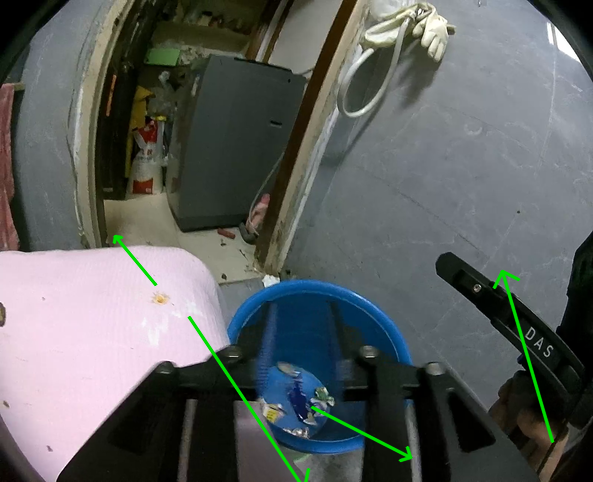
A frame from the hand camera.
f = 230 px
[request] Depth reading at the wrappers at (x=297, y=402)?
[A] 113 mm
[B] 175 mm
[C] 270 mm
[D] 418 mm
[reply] D
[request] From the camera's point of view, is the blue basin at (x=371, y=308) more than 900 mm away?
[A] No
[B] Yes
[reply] A
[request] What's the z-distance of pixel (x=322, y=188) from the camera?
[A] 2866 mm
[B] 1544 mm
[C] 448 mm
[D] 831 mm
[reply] D
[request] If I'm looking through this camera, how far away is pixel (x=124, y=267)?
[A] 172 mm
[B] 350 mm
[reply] A
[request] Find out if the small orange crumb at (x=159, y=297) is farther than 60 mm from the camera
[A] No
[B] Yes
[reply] B
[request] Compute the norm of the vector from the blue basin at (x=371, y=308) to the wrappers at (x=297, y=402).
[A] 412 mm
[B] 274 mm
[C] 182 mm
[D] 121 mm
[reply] B
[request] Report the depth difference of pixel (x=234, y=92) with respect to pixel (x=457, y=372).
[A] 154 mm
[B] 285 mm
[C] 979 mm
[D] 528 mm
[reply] B
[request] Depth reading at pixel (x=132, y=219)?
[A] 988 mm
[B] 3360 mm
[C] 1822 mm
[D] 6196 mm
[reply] A
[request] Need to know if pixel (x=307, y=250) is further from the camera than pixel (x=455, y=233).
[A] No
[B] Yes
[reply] B
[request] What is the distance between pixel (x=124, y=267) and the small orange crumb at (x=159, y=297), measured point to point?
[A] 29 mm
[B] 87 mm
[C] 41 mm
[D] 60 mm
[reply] D
